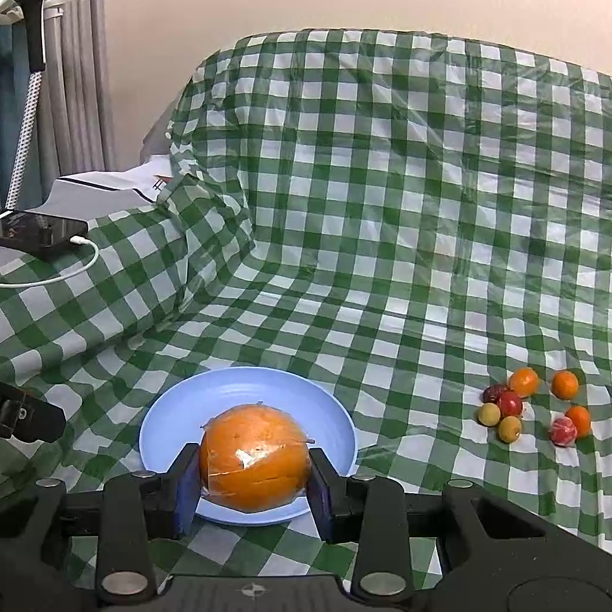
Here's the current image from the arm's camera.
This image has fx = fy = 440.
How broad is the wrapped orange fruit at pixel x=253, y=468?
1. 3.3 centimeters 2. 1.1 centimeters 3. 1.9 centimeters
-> 1.
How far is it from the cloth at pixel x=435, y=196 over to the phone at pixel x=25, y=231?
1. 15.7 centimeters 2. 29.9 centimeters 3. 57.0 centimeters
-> 3.
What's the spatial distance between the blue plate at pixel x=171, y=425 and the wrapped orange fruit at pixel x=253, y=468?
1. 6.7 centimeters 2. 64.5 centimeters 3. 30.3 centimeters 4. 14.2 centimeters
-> 3.
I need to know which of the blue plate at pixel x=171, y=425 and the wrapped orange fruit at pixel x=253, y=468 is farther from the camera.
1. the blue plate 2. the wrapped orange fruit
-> 1.
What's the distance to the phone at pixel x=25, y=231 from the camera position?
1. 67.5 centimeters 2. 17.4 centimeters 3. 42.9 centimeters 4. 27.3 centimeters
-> 3.
